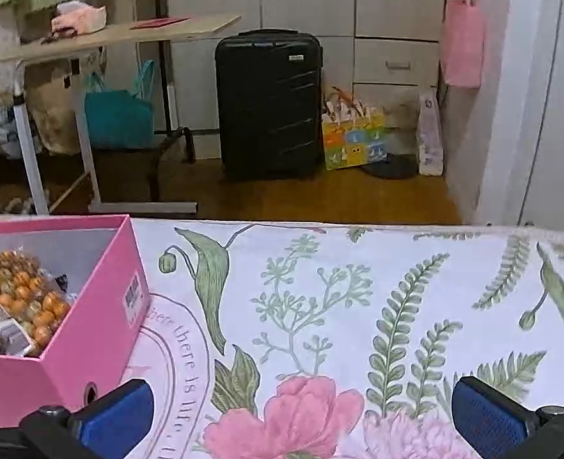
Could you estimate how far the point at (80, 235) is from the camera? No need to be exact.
18 inches.
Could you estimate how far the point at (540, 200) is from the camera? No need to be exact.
51 inches.
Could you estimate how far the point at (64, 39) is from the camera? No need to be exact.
43 inches.
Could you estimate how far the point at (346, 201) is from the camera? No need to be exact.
65 inches.
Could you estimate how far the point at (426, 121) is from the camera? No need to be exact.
68 inches.
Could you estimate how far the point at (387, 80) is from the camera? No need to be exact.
71 inches.
